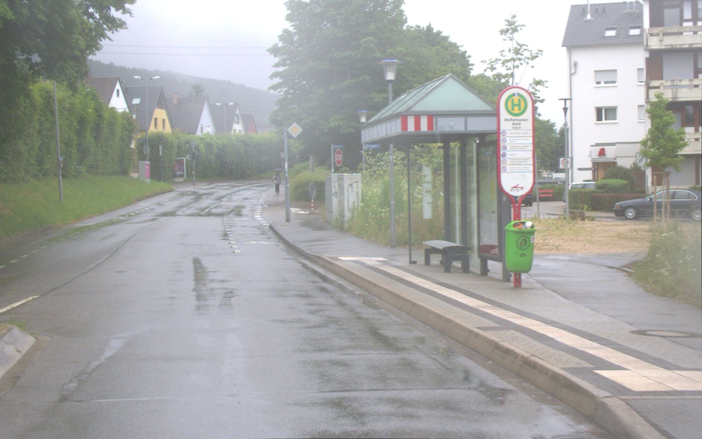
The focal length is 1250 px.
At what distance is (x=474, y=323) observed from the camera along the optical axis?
13007 mm

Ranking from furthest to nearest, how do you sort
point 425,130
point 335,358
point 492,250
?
point 492,250 > point 425,130 > point 335,358

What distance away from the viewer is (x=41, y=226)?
1618 inches

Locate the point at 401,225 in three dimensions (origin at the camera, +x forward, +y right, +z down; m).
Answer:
(27.94, 1.18, 0.24)

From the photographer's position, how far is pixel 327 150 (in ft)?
231

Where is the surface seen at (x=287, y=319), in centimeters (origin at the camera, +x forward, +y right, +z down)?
(1470, -72, 122)

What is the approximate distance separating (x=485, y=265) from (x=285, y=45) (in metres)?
50.2

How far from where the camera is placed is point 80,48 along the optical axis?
35.3 meters

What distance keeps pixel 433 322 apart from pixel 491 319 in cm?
117

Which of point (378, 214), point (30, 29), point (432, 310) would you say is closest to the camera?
point (432, 310)

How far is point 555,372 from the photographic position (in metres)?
9.65

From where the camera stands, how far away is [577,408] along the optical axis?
875 centimetres

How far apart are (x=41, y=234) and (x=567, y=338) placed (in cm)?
3119

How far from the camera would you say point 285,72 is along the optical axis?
68.2m

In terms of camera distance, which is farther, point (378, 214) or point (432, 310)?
point (378, 214)

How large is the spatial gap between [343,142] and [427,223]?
44.5 meters

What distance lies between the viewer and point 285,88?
7009cm

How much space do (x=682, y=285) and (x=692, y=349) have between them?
268 inches

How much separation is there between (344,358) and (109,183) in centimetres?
6363

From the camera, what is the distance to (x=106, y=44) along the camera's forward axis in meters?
36.6

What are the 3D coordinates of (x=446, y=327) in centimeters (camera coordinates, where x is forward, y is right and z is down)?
(1350, 106, 120)

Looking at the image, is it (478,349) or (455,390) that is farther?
(478,349)

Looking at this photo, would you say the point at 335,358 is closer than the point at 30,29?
Yes
